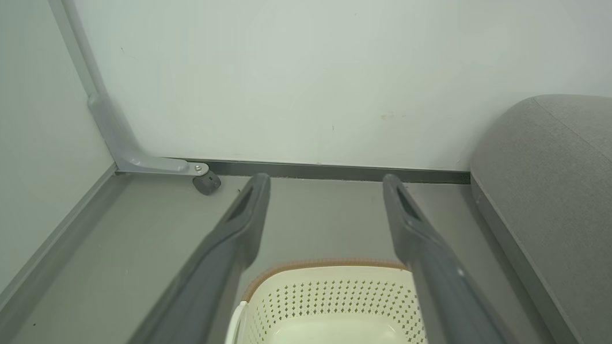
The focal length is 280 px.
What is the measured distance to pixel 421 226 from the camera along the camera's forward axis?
0.316 ft

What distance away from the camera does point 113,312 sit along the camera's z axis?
0.498 metres

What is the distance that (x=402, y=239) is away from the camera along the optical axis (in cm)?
10.2

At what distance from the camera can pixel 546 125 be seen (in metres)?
0.498

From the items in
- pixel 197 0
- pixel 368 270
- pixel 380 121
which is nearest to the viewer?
pixel 368 270

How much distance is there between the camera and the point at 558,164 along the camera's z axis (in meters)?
0.454

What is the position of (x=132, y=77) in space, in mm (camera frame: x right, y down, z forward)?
(-368, -202, 609)

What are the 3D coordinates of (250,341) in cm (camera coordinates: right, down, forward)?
(-8.1, 24.8, 40.7)

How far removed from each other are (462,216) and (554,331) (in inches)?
12.53

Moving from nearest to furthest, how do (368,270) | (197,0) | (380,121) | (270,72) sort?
1. (368,270)
2. (197,0)
3. (270,72)
4. (380,121)

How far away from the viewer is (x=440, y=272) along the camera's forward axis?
0.262 feet

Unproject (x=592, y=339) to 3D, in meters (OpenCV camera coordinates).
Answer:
(0.429, 0.253, 0.370)

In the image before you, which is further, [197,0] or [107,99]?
[107,99]

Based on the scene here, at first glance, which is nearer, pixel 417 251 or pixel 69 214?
pixel 417 251

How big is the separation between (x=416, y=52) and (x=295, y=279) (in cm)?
50.3

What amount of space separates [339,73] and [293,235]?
0.375m

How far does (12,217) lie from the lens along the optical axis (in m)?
0.444

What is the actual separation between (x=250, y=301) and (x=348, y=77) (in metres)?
0.474

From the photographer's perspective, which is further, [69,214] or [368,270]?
[69,214]

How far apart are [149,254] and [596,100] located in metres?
0.966

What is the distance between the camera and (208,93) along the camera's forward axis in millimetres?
633

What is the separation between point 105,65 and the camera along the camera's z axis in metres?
0.593

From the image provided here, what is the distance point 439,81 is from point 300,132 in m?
0.340
